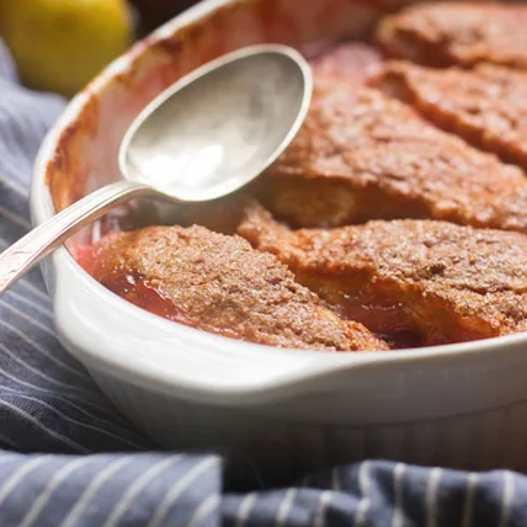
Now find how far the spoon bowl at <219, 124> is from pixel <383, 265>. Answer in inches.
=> 3.1 in
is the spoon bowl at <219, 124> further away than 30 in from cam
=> No
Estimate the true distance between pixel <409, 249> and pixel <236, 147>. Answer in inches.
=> 2.7 in
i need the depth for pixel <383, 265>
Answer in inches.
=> 18.3 in
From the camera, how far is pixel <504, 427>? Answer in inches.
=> 17.2 in
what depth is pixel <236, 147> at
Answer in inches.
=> 20.1 in
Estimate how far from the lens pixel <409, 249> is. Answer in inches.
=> 18.5 in
